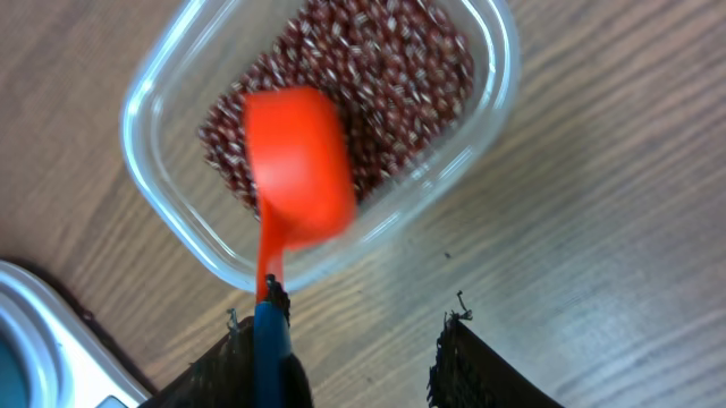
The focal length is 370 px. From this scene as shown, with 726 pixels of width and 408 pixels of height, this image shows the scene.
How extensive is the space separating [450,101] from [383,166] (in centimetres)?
4.4

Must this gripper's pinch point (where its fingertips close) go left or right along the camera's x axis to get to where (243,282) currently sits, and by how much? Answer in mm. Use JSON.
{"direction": "left", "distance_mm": 51}

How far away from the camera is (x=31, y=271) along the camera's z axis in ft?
0.967

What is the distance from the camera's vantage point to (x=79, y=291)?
0.944 feet

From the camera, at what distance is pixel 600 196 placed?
192 millimetres

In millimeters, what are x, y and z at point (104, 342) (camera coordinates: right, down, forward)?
(-202, 111, 289)

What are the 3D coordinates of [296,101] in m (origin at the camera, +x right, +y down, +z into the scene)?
(-0.026, -0.041, 0.151)

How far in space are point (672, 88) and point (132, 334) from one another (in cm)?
38.0

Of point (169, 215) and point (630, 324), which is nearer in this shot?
point (169, 215)

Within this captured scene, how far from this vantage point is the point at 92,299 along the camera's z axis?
287 mm

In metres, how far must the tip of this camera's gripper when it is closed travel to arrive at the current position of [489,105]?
0.090

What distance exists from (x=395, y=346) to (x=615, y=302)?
0.423ft

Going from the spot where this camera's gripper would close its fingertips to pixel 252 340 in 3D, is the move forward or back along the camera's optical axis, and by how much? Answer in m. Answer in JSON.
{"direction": "back", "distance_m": 0.019}

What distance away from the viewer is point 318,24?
17.1 centimetres

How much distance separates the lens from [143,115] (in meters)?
0.158

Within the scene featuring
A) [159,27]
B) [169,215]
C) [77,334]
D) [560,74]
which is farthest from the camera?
[77,334]

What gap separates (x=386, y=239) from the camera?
22.2cm

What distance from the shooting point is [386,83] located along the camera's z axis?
17.0cm

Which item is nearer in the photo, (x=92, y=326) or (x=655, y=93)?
(x=655, y=93)

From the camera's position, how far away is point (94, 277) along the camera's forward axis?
0.281 m

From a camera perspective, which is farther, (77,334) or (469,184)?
(77,334)

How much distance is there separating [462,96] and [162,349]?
280 millimetres

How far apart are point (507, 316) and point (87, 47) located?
31.7cm

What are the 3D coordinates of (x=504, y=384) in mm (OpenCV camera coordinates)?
(24, 31, 62)

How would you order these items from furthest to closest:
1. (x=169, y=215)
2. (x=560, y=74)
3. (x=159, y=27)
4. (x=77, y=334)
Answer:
(x=77, y=334) → (x=159, y=27) → (x=560, y=74) → (x=169, y=215)

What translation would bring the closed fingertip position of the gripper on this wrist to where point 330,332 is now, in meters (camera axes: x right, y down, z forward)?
(-0.019, 0.052, 0.150)
